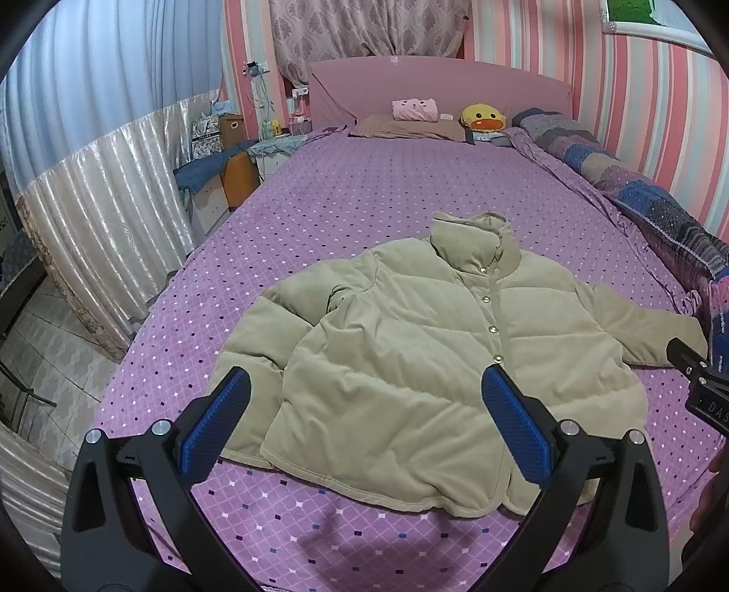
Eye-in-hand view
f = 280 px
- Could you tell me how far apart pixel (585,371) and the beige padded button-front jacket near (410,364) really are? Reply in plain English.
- 283 mm or so.
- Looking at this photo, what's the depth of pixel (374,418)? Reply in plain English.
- 299 mm from the camera.
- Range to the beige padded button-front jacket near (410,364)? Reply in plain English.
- Somewhere near 343 mm.
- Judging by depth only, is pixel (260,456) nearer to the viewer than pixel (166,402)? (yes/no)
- yes
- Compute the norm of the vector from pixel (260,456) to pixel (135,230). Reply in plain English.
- Approximately 1385 mm.
